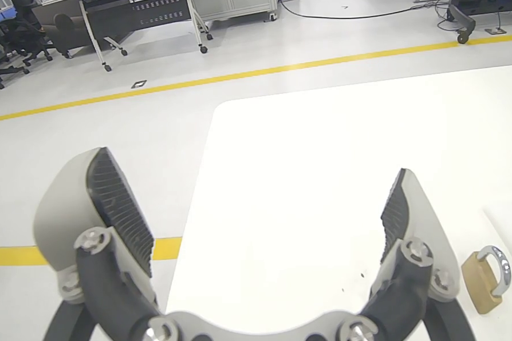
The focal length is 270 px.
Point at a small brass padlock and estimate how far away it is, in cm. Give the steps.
Position in the image: (481, 285)
Endpoints: (477, 252), (500, 303)
Size in pixels = √((500 − 477)² + (303 − 252)²) = 56 px
True size ≈ 4.3 cm
Depth = focal length × true size / size in pixels = 270 × 4.3 / 56 = 20.7 cm
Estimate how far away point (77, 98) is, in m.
2.50
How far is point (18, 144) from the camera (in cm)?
209.6
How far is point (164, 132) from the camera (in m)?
1.84
